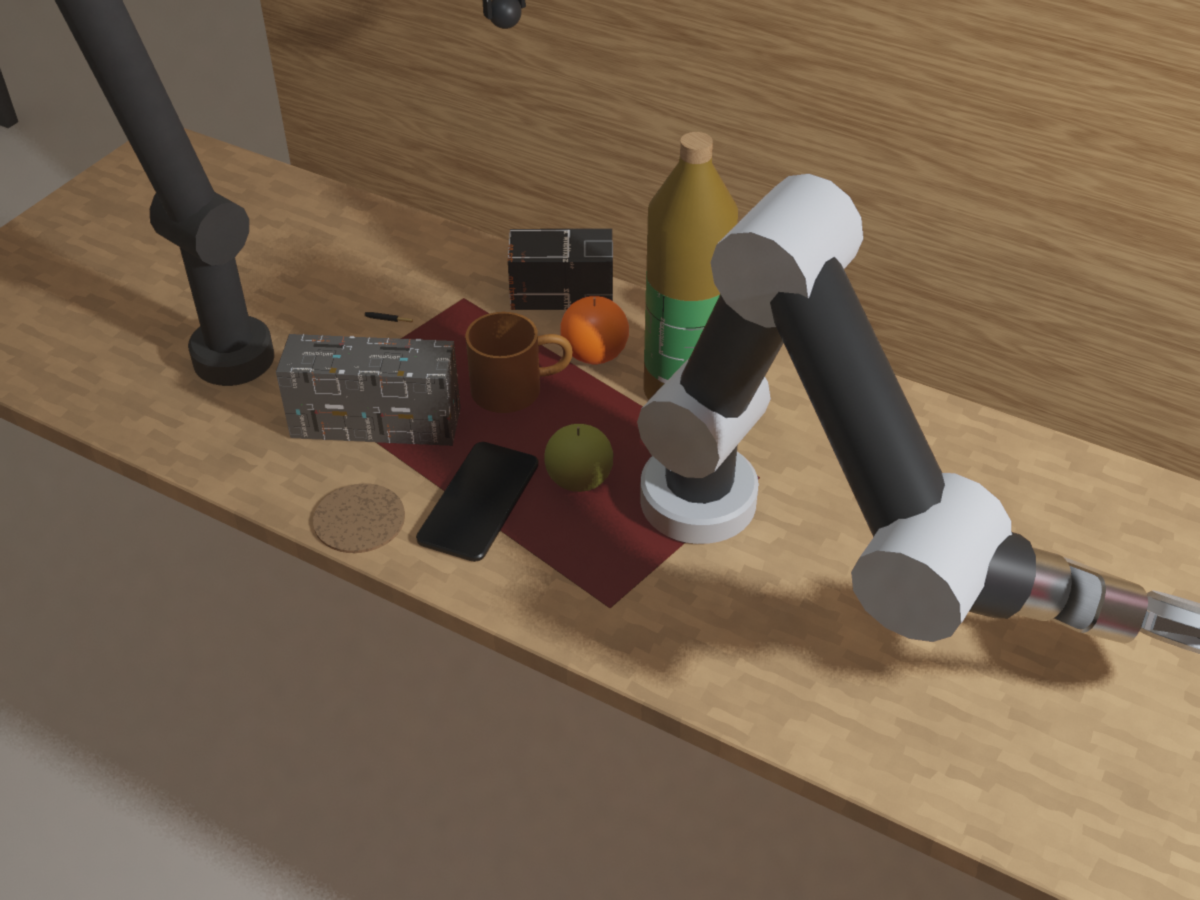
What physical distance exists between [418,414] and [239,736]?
2.793 ft

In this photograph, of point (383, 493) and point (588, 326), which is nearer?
point (383, 493)

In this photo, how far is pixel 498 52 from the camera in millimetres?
1861

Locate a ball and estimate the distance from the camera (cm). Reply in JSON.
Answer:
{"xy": [505, 13], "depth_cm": 162.8}

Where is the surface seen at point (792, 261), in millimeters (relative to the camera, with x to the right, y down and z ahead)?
(148, -145, 1075)

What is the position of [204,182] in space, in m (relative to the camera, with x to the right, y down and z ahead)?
(-0.389, -0.263, 1.375)

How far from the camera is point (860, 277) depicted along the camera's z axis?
179.1cm

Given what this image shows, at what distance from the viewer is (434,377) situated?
139.3cm

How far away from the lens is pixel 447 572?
1.339 metres

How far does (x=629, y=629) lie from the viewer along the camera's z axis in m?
1.289

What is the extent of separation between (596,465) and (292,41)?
1014mm

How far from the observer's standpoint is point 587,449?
4.496 ft

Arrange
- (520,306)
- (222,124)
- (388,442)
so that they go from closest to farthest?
(388,442), (520,306), (222,124)

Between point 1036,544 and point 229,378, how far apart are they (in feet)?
2.817

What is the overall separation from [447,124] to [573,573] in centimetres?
89.8

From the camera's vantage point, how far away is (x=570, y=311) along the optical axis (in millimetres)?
1519

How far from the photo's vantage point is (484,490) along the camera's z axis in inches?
55.22
